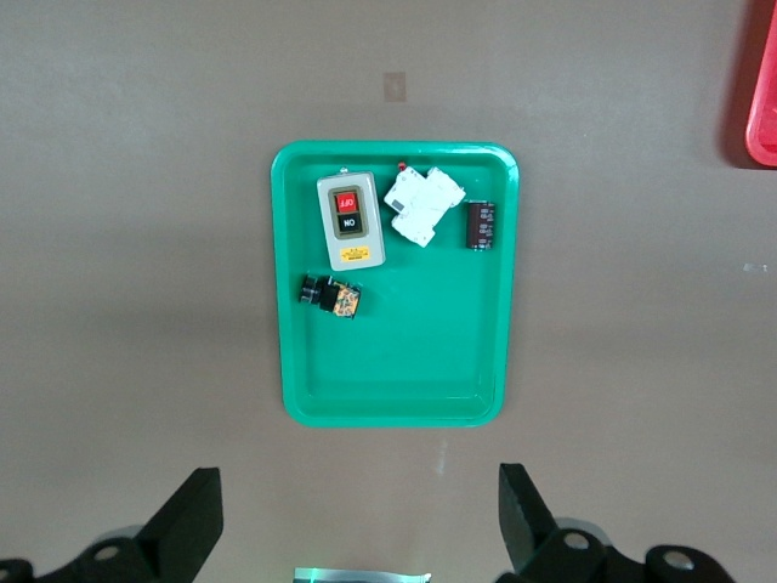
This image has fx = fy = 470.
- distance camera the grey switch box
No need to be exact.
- 484mm
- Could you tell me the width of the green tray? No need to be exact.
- 264mm
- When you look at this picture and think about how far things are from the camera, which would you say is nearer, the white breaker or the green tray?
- the white breaker
